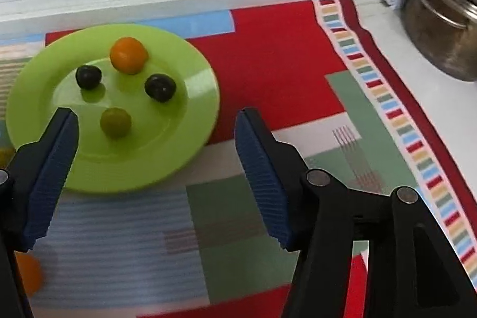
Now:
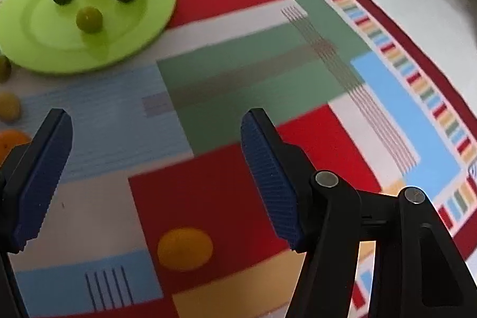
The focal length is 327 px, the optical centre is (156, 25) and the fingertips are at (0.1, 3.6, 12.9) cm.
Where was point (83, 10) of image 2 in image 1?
[109, 111]
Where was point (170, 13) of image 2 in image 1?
[210, 129]
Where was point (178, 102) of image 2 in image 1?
[202, 240]
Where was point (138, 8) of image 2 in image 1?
[173, 112]
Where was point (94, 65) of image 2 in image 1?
[115, 189]
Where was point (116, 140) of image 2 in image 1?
[130, 276]
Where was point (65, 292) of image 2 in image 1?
out of view
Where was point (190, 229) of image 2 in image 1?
out of view
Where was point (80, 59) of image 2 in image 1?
[100, 175]
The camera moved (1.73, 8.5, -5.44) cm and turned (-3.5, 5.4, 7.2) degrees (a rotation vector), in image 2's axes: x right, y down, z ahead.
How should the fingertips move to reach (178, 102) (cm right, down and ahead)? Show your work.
In image 1: (202, 240)
Lens distortion: too large to triangulate
Depth ≈ 28.5 cm
Right of the camera ≈ 1.9 cm
Down from the camera ≈ 6.9 cm
From the fingertips = (right, down, depth) − fingertips = (1.9, 6.9, 28.5) − (0.1, 3.6, 12.9) = (1.8, 3.3, 15.6) cm
Is that point where the fingertips would close? no
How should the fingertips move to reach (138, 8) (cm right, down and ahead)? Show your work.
In image 1: (173, 112)
Lens distortion: small
Without the rotation = (173, 112) rotated by (3.5, -5.4, -7.2) degrees = (152, 90)
Disparity in y = 90 − 8 = 82 px
Pixels from centre = 90 − 25 = 65 px
Depth = (focal length × move down − pixels from centre × move ahead) / disparity = (327 × 8.5 − 65 × (-5.44)) / 82 = (2779.5 − (-353.6)) / 82 = 3133.1 / 82 = 38.2 cm
Right of the camera = (x − centre x) × depth / focal length = (138 − 156) × 38.2 / 327 = -2.1 cm
Down from the camera = (y − centre y) × depth / focal length = (8 − 25) × 38.2 / 327 = -2.0 cm
From the fingertips = (right, down, depth) − fingertips = (-2.1, -2.0, 38.2) − (0.1, 3.6, 12.9) = (-2.2, -5.6, 25.3) cm
Is that point where the fingertips would close? no
